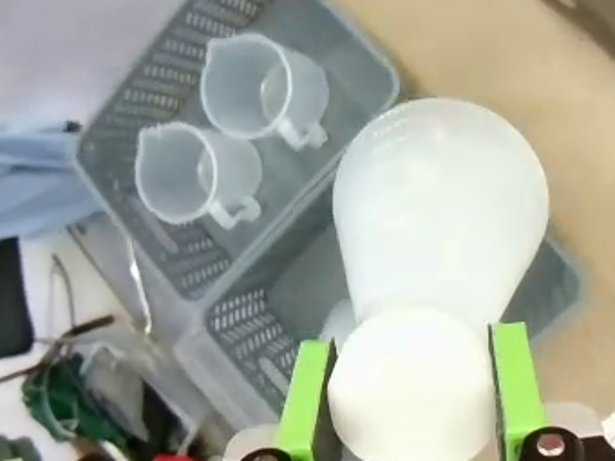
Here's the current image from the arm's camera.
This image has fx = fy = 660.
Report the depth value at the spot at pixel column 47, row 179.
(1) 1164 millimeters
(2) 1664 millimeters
2
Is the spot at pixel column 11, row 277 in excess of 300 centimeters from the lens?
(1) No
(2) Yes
1
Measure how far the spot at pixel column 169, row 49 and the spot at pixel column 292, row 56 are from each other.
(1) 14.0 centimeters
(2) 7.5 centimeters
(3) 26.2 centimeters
1
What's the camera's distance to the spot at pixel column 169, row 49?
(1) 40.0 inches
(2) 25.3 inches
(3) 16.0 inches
2
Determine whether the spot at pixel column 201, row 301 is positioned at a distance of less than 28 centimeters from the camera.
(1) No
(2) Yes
1
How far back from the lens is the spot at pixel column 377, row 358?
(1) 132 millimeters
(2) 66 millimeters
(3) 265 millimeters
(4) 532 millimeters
1
